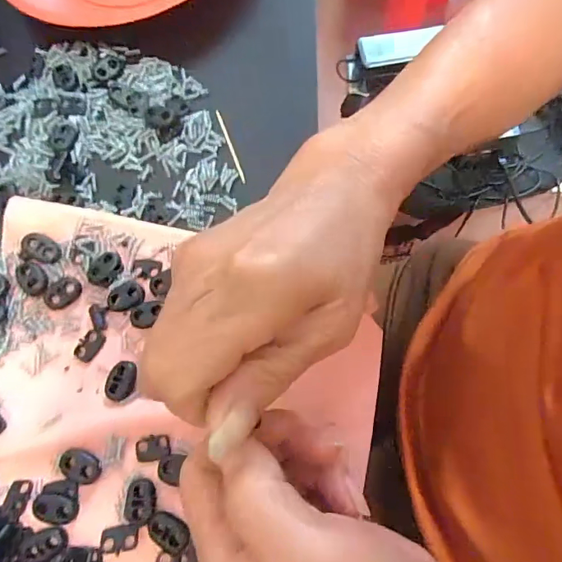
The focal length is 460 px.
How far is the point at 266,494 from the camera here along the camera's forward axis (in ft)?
0.467

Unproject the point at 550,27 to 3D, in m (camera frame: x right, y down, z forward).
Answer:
(0.143, -0.134, 0.241)

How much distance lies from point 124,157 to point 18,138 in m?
0.077

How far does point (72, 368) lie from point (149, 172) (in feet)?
0.428

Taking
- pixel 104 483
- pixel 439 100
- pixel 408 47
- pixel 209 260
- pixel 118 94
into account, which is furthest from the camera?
pixel 408 47

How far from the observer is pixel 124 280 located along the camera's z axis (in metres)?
0.276

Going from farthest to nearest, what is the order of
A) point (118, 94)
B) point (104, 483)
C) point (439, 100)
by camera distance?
point (118, 94)
point (104, 483)
point (439, 100)

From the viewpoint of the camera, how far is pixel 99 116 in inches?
12.64

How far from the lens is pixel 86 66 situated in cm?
33.4

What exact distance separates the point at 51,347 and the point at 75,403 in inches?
1.45

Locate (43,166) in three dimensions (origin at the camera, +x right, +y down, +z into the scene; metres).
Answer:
(-0.153, -0.074, 0.306)

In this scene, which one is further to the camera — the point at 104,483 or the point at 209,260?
the point at 104,483

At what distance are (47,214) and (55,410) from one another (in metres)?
0.117

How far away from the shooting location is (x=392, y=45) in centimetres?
62.6

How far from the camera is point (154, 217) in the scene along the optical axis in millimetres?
291

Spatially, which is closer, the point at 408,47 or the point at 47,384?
the point at 47,384

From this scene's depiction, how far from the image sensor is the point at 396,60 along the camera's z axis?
624 mm

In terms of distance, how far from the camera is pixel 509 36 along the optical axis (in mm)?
231

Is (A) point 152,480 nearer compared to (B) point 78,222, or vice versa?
(A) point 152,480

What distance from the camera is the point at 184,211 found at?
0.289 metres

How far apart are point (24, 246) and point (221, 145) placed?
0.441 ft

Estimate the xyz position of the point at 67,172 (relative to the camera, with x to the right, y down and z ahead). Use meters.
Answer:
(-0.138, -0.070, 0.305)

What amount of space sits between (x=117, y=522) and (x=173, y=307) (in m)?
0.146
